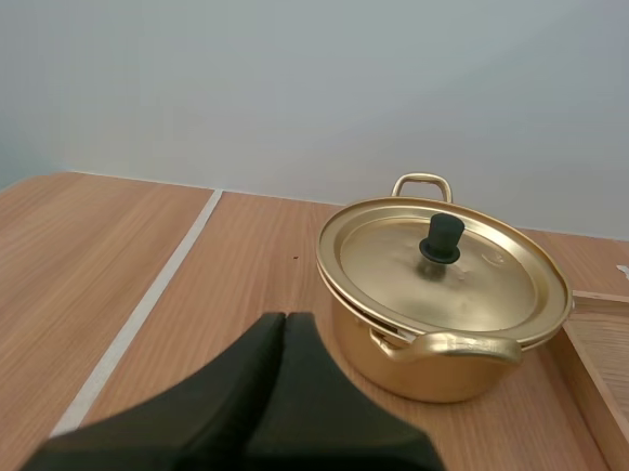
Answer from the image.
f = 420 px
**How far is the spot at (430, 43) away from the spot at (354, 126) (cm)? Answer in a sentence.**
It comes to 10.8 centimeters.

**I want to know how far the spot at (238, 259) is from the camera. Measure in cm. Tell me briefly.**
38.7 centimeters.

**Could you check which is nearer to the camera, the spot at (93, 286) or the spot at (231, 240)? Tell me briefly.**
Going with the spot at (93, 286).

